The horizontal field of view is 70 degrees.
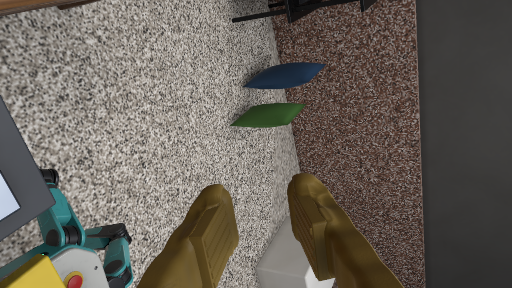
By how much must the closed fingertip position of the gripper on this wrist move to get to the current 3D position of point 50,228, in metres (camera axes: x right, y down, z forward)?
(-0.452, 0.153, 0.627)

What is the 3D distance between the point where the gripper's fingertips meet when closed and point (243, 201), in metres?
2.051

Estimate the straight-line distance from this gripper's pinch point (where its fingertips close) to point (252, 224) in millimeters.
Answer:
2177

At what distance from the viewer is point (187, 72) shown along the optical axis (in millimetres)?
1734

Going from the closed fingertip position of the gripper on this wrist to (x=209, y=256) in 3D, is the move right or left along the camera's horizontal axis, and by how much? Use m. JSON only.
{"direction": "left", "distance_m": 0.021}

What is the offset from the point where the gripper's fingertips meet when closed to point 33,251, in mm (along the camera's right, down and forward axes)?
(-474, 196, 602)

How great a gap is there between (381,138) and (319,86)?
0.561 metres

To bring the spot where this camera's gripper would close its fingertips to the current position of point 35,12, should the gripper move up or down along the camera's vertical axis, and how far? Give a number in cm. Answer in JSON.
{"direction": "up", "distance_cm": 43.0}

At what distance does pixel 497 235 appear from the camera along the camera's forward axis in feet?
8.390

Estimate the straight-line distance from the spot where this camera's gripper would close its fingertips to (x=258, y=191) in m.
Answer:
2.207

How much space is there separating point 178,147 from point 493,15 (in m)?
1.825

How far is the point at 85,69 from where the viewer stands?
126.1 centimetres

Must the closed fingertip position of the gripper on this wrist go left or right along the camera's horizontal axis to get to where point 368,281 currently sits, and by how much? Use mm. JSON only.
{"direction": "right", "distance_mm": 28}

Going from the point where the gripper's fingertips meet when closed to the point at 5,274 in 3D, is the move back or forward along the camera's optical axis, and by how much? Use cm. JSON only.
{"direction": "forward", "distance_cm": 53.2}

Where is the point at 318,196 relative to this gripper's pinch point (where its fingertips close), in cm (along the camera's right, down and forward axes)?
(2.3, -1.0, -2.1)

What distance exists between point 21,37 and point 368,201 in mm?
2459

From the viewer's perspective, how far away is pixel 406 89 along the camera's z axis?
2317mm

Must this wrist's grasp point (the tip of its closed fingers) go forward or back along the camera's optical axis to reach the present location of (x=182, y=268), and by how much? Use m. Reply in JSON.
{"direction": "back", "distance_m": 0.047}

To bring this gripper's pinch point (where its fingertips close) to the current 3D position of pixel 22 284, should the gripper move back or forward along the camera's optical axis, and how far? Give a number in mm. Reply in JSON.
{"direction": "forward", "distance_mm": 53}

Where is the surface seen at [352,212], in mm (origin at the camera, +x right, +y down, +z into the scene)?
(774, 549, 2938)
